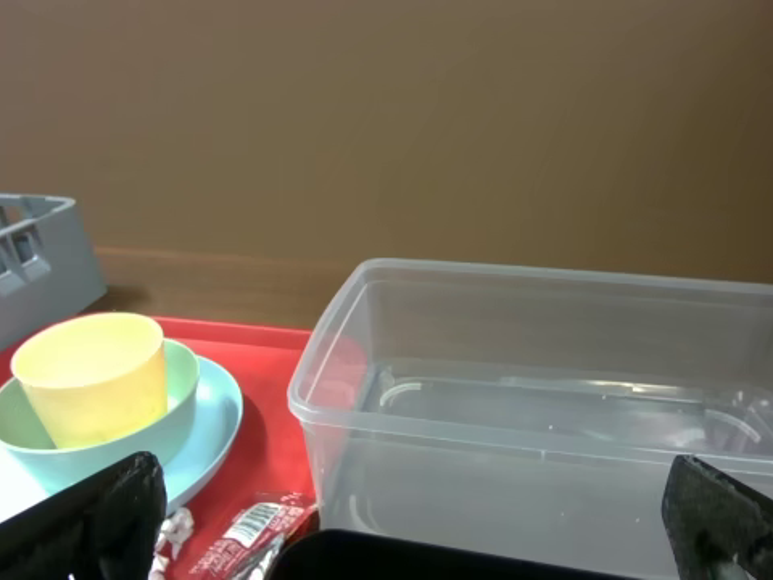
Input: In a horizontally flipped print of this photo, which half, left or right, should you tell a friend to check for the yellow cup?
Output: Right
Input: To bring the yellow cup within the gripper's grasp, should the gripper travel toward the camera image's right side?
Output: No
